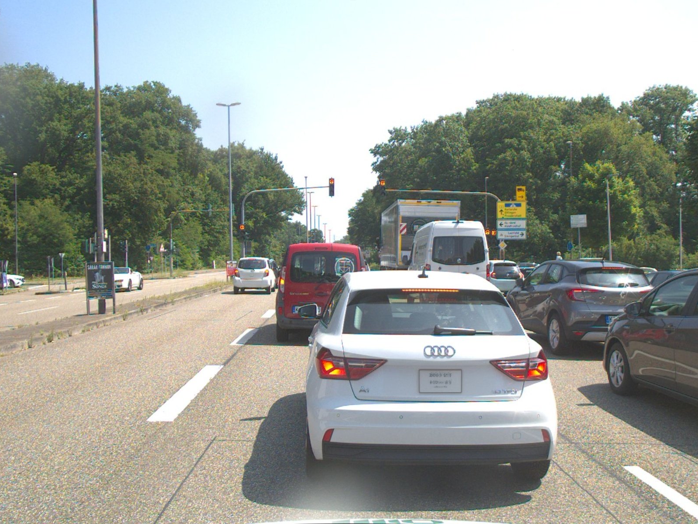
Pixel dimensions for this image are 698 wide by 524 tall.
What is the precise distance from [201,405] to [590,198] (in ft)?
147

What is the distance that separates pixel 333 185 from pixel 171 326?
3229cm

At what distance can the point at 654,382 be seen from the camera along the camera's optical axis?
7.64m

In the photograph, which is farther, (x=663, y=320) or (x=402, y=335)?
(x=663, y=320)

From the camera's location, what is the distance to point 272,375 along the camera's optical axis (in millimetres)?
9208

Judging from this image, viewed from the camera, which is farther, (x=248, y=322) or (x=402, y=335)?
(x=248, y=322)

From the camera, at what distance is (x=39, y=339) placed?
39.2 feet

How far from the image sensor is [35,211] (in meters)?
76.9

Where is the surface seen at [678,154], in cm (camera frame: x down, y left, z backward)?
(-385, -1238, -2643)

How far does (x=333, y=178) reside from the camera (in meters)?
47.3

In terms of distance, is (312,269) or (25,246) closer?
(312,269)

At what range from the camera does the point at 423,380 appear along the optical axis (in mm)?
4517

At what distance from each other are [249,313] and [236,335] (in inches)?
224

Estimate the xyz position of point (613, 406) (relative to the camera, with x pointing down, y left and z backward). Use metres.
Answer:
(1.48, -2.83, -7.56)

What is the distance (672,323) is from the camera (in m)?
7.04

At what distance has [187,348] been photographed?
11967 mm

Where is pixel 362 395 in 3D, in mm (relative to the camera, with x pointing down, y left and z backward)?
(807, -86, -4477)

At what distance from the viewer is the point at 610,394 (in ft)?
27.1

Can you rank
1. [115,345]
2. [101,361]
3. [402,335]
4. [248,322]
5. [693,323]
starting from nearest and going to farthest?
[402,335] < [693,323] < [101,361] < [115,345] < [248,322]

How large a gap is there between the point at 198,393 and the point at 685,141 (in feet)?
76.2

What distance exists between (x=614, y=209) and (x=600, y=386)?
4181 centimetres

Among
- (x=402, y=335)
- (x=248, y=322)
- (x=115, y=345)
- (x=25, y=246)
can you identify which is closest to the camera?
(x=402, y=335)

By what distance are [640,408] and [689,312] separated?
3.78ft
